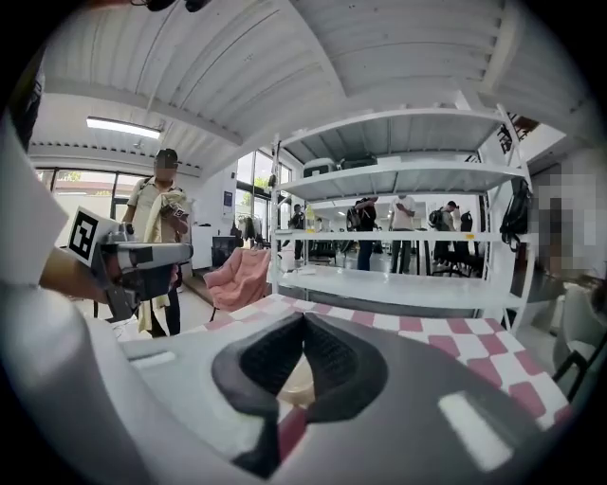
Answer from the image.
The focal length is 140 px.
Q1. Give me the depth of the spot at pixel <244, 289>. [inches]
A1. 54.5 inches.

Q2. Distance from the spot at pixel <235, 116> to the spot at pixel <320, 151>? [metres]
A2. Straight line: 1.821 metres.

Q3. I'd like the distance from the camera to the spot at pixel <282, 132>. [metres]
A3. About 1.994 metres.

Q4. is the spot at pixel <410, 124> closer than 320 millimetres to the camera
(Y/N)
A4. N

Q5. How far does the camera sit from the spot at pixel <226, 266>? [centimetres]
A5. 179.0 centimetres from the camera.

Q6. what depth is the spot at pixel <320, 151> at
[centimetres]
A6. That's 134.4 centimetres.

